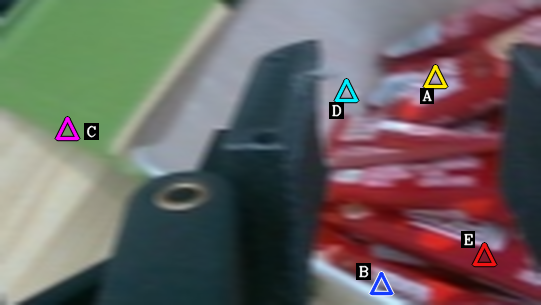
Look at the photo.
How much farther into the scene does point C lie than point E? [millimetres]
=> 36 millimetres
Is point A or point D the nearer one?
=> point A
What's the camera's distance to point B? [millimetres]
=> 195 millimetres
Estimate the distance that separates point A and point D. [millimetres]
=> 54 millimetres
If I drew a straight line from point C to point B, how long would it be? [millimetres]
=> 110 millimetres
